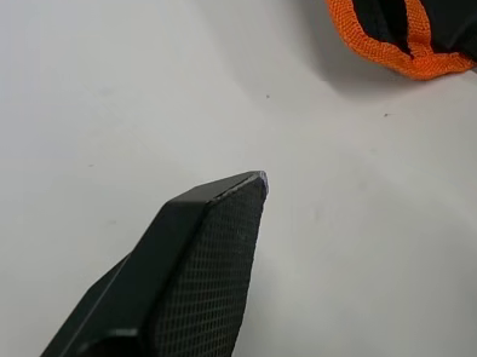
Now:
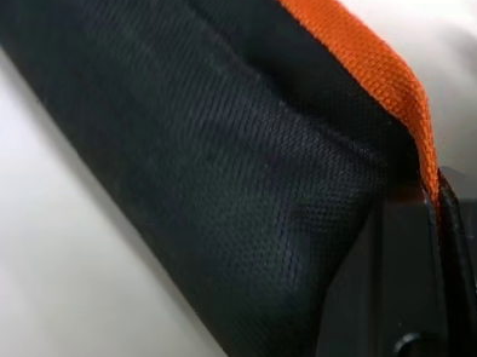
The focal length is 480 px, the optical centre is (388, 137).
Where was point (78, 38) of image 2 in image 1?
out of view
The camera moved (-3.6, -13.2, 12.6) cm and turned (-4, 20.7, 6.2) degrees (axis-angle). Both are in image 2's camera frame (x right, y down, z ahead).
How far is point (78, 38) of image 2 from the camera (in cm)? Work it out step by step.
Same point in image 1: out of view, so can't triangulate
Depth by eye ~ 10.8 cm
